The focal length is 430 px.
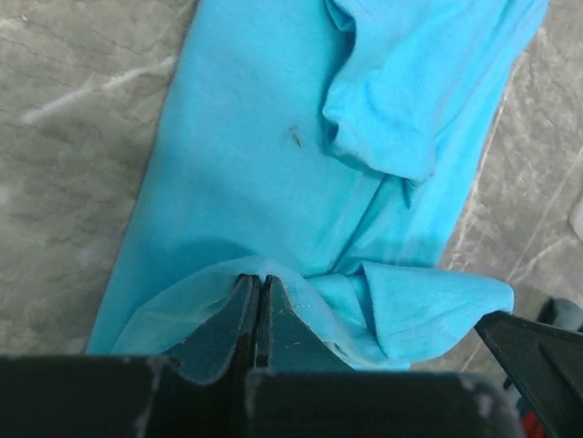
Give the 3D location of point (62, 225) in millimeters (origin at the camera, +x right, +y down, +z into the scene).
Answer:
(-83, 2, 154)

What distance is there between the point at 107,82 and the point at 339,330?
0.144 m

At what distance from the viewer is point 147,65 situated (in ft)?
0.523

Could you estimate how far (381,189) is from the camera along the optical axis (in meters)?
0.249

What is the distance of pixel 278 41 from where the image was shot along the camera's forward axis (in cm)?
18.4

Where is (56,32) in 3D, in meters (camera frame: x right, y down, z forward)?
(-0.077, -0.061, 0.140)

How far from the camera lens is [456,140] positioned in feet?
0.879

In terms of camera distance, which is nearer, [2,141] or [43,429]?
[43,429]

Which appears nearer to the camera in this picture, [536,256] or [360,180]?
[360,180]

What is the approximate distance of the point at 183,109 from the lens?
0.167 meters

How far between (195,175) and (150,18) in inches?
2.35

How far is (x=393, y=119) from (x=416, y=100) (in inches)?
0.68

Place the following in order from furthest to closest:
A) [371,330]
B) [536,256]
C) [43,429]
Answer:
[536,256], [371,330], [43,429]

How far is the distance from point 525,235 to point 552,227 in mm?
59

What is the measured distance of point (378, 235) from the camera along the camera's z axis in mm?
253

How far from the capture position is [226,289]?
0.534ft

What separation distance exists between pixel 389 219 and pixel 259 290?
142 millimetres

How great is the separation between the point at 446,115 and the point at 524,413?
34.7cm

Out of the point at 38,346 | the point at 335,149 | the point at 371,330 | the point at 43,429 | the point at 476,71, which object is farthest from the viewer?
the point at 476,71

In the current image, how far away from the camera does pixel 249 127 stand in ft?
0.611

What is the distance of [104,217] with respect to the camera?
16.2cm

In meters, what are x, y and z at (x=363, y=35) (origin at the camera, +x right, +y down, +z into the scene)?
(0.030, -0.078, 0.186)
